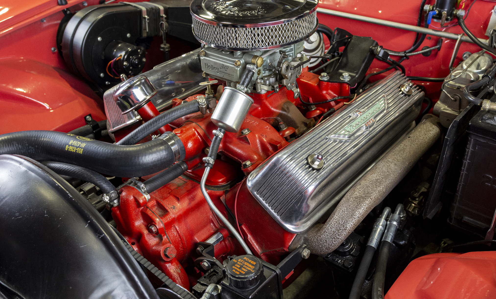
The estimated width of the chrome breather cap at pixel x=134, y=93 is 7.2 cm.
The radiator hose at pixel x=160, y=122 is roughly 2.1 cm across.
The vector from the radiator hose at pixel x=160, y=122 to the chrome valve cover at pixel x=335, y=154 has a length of 31.0 cm.
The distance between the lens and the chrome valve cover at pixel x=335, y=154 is 99.6 cm.
